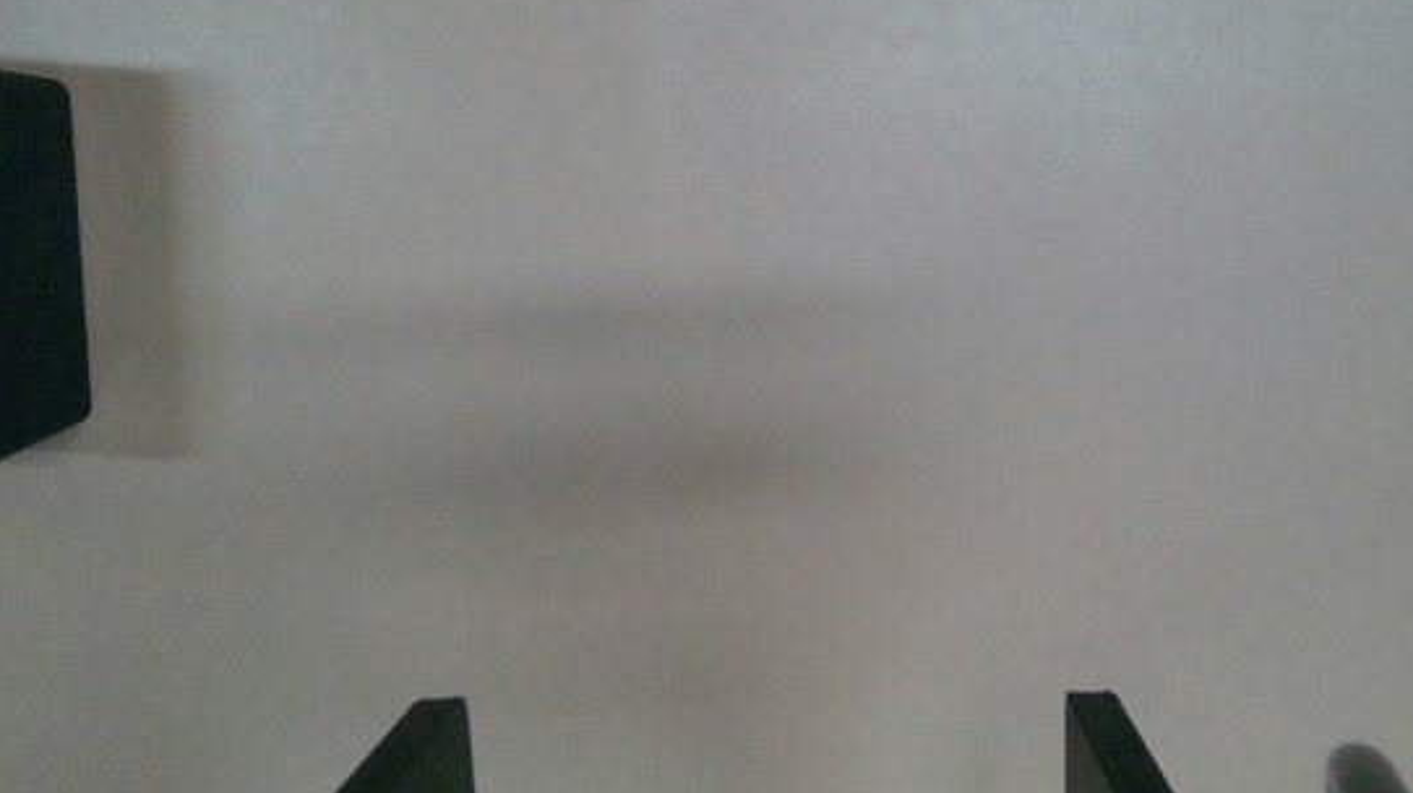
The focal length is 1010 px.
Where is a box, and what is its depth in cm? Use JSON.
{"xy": [35, 262], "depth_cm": 59.6}
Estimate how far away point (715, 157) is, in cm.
61.9
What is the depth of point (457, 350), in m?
0.650
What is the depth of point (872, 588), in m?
0.669
